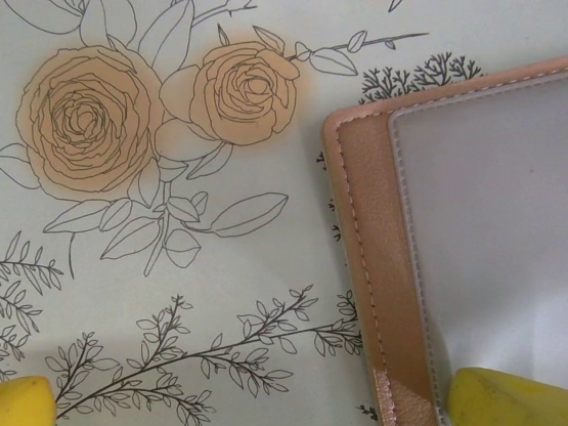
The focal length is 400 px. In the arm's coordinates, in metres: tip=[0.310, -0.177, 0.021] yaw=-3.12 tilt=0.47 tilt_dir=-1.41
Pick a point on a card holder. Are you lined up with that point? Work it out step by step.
Card holder: pixel (448, 174)
Spot straight below the gripper: (253, 382)
Offset right in the image ≈ 0.048 m
Offset up in the image ≈ 0.051 m
Image right, in the arm's axes = (cos(yaw), sin(yaw)) = (cos(-3.12), sin(-3.12)) = (-1.000, -0.022)
Image up, in the arm's axes = (-sin(yaw), cos(yaw)) = (0.022, -1.000)
Move = offset right · image right + offset up · image up = 0.048 · (-1.000, -0.022) + 0.051 · (0.022, -1.000) = (-0.047, -0.052) m
Target = tip + move = (0.310, -0.177) + (-0.047, -0.052) = (0.263, -0.229) m
Length of the move = √((-0.047)² + (-0.052)²) = 0.070 m
Lined up (within 0.02 m)? 0.070 ≥ 0.02, so no
